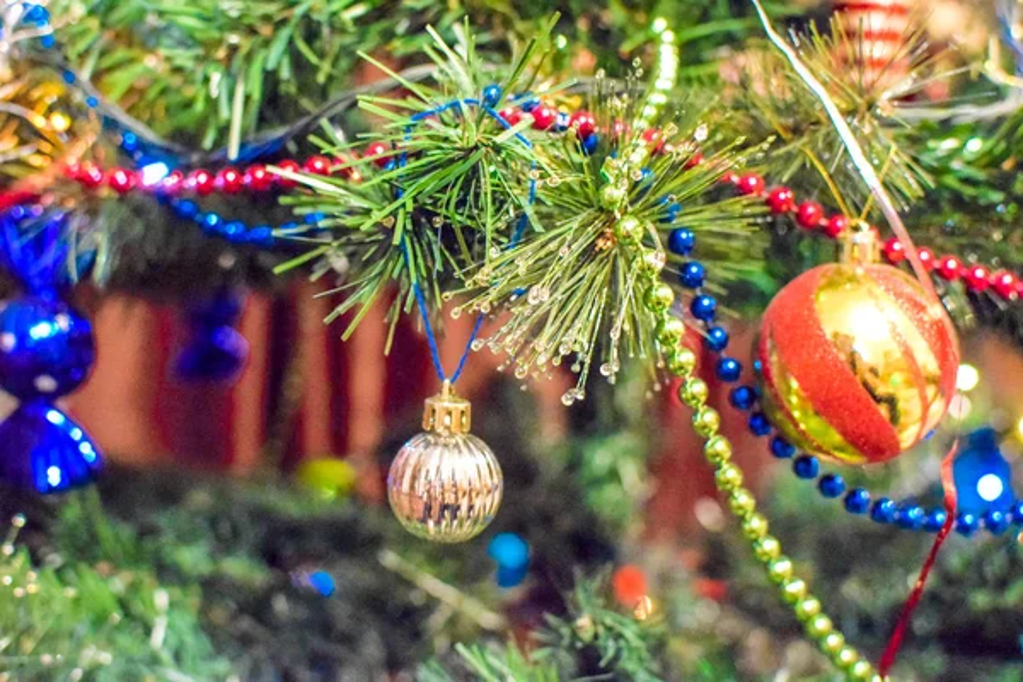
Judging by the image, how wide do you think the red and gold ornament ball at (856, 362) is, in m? 0.061
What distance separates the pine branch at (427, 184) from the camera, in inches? 12.8
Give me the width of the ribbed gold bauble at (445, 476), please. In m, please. 0.035
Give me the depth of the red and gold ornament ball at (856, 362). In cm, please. 34.3
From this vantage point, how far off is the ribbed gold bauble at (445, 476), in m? 0.351
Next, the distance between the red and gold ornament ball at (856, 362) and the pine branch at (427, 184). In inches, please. 5.4
